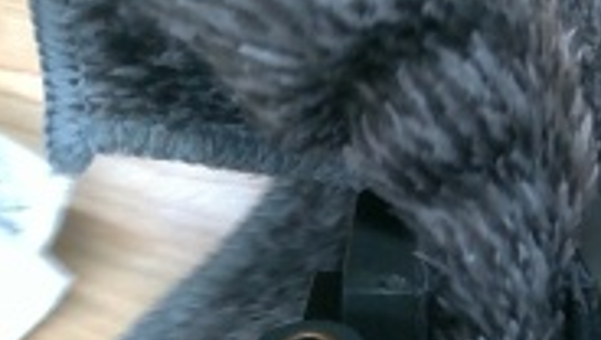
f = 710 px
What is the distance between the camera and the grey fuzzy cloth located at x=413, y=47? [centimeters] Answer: 7.7 cm
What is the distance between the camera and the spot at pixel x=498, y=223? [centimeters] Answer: 7.8 cm
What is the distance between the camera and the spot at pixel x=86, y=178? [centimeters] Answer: 15.9 cm
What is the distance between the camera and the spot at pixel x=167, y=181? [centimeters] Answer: 15.4 cm
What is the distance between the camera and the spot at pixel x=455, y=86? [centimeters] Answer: 7.7 cm
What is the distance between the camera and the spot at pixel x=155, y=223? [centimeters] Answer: 15.1 cm
